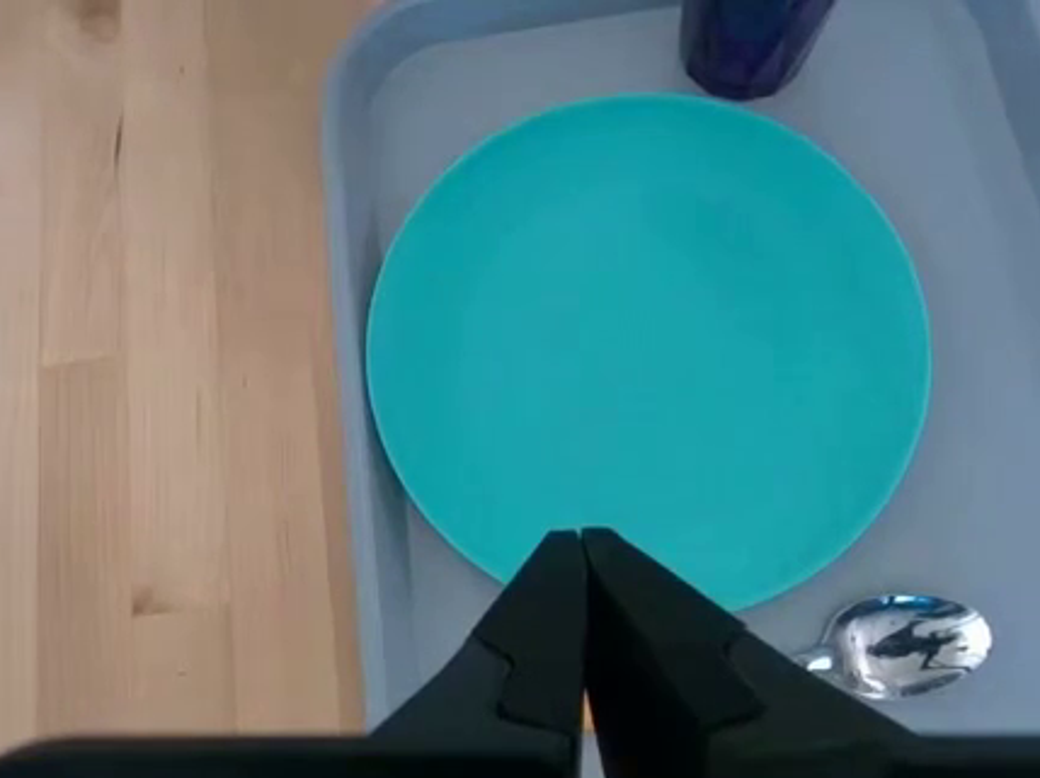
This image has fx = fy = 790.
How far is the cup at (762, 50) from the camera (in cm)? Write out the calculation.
Physical size ~ 6.1 cm
Endpoints: (680, 50), (810, 50)
Apparent size = 810 - 680 = 130 px
Depth = focal length * physical size / apparent size = 790 * 6.1 / 130 = 37.1 cm
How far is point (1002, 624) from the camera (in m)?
0.328
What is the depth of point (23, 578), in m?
0.370
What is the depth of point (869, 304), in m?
0.353
